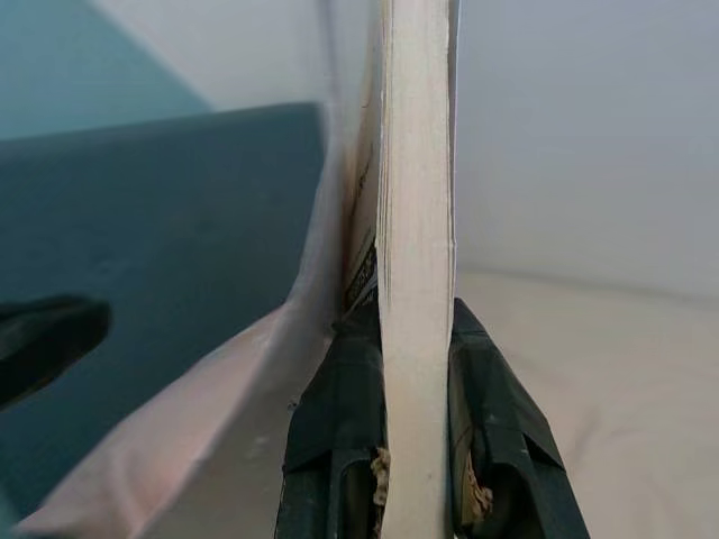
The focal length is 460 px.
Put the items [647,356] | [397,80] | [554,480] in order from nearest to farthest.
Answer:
1. [554,480]
2. [397,80]
3. [647,356]

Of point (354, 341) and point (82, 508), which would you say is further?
point (82, 508)

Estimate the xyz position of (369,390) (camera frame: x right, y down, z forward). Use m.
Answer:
(0.002, 0.018, 0.064)

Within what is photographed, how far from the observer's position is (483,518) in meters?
0.062

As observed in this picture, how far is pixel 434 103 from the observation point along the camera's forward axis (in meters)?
0.082

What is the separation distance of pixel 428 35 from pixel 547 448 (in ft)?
0.237

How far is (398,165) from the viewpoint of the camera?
80 millimetres

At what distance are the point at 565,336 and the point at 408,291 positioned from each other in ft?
2.709

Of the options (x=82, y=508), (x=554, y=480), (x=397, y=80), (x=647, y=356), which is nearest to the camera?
(x=554, y=480)

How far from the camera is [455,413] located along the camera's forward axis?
6.8 centimetres

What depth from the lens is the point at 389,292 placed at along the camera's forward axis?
7.5cm

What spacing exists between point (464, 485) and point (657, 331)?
909 mm

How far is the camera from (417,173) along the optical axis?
8.0 cm

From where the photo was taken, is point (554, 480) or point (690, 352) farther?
point (690, 352)

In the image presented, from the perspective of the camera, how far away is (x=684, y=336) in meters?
0.795

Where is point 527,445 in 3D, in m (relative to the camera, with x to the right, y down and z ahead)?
(0.024, 0.025, 0.063)

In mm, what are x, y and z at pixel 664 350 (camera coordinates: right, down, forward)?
(531, 149, 781)

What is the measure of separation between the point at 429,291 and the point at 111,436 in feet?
1.918

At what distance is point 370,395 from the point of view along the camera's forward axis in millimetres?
64

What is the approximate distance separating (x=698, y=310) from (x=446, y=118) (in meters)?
0.973

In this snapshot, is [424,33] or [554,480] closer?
[554,480]

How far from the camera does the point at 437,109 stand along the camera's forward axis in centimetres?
8.2
